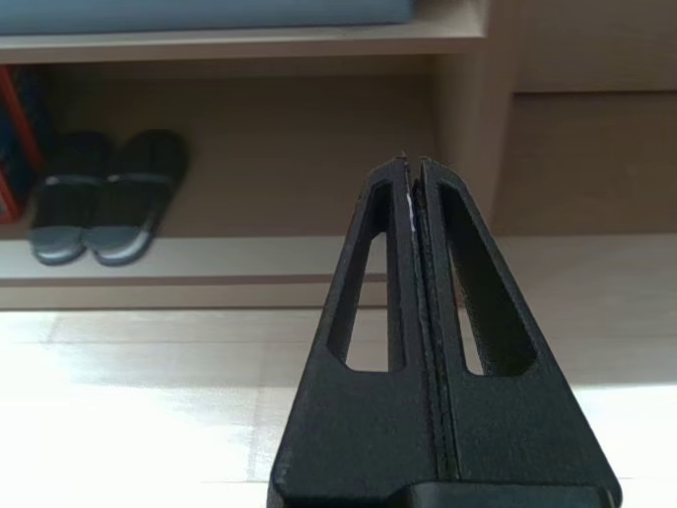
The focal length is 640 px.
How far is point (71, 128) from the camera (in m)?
1.126
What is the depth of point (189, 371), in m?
0.861
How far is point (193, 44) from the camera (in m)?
0.642
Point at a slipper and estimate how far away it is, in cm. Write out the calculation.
Position in the image: (145, 172)
Edge pixels: (106, 182), (165, 211)
Apparent size = √((165 − 106)² + (211 − 182)²) = 66 px
Physical size ≈ 10.4 cm
Distance from the camera = focal length × physical size / apparent size = 640 × 10.4 / 66 = 100.8 cm
